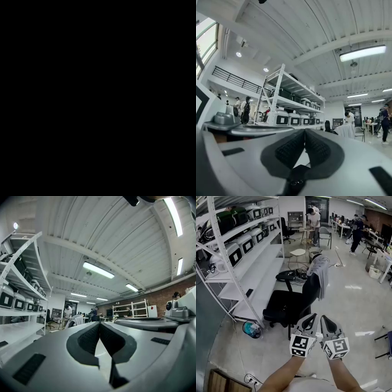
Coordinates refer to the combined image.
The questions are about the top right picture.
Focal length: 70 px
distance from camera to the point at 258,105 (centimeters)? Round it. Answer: Its depth is about 127 centimeters.
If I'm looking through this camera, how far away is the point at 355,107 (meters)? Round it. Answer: I'd estimate 4.25 meters.
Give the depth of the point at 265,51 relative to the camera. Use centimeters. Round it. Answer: Around 161 centimeters.
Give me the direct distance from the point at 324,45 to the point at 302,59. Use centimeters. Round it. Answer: Somewhere around 70 centimeters.
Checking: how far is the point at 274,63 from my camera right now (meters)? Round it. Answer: The point at 274,63 sits about 3.57 meters away.
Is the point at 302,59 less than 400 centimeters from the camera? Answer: yes
